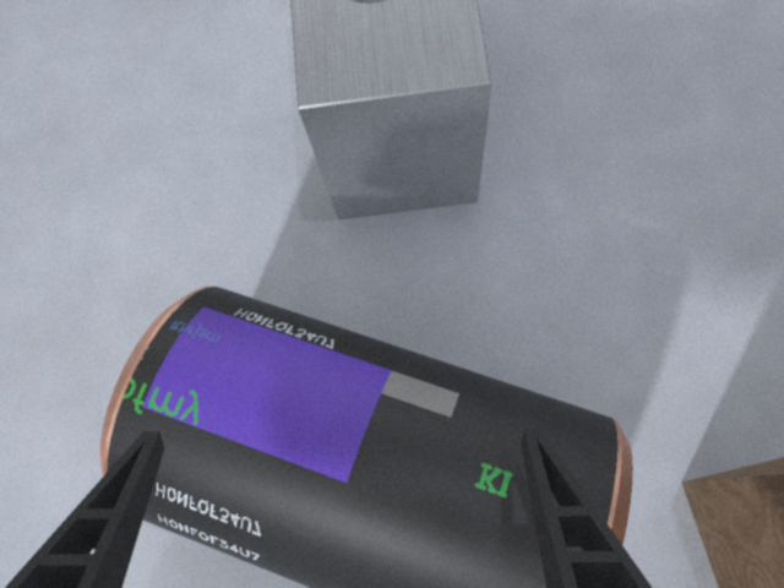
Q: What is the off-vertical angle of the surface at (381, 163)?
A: Around 0 deg.
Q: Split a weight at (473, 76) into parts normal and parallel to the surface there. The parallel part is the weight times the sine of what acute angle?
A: Around 1 deg.
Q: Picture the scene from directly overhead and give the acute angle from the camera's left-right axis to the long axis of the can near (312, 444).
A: Around 20 deg.
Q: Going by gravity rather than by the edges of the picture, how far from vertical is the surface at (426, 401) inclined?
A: Around 57 deg.
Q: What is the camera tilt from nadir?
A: Around 18 deg.
